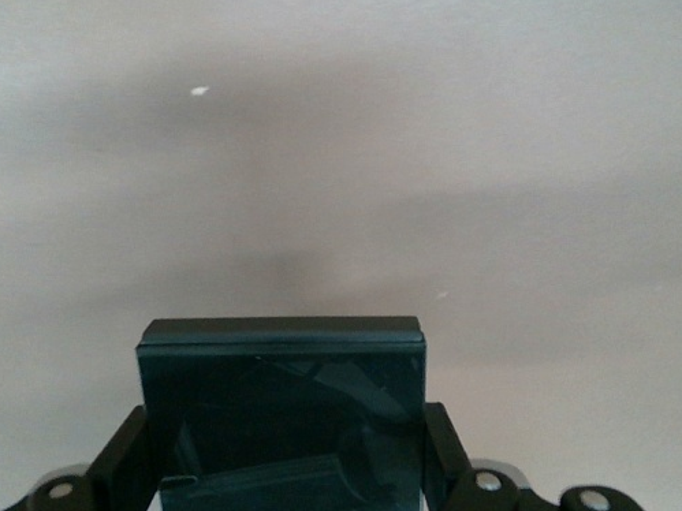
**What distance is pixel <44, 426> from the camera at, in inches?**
10.9

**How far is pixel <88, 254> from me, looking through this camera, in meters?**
0.236

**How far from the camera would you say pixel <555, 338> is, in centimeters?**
25.0

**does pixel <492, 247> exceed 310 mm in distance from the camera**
No.

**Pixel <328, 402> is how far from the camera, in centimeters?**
13.3

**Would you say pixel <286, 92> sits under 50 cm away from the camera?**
Yes.

